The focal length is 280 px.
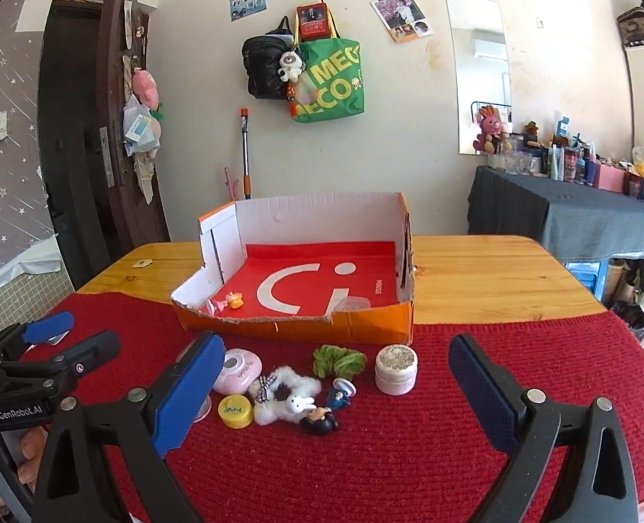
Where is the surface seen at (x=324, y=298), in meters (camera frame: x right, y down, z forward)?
(0.003, 0.047, 0.362)

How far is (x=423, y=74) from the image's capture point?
102.8 cm

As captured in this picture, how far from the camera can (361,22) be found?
95.6 cm

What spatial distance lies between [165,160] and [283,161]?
0.79 metres

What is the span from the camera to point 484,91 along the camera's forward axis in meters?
0.99

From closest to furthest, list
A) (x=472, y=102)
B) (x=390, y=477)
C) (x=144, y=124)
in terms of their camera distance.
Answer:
(x=390, y=477) → (x=144, y=124) → (x=472, y=102)

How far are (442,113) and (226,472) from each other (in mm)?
1412

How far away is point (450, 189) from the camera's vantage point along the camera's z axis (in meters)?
1.25

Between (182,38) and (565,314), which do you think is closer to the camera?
(565,314)

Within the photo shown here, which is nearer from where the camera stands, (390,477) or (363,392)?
(390,477)

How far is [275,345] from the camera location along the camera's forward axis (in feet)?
0.94

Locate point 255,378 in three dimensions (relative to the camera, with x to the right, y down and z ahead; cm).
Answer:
(-6.0, 10.5, 23.3)

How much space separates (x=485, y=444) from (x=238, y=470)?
183 mm

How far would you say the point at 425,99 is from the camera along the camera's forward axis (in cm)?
108.1

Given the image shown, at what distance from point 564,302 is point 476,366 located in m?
0.35

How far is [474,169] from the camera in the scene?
117.7 centimetres

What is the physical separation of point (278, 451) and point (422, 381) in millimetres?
135

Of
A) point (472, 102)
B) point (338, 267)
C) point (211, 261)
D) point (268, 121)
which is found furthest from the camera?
point (268, 121)

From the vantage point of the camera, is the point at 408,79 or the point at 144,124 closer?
the point at 144,124

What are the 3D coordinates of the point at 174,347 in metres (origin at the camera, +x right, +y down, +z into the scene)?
(-0.175, 0.102, 0.289)

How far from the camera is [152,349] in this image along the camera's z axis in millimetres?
286

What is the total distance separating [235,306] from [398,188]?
1.15 metres

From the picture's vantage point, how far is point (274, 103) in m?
1.22
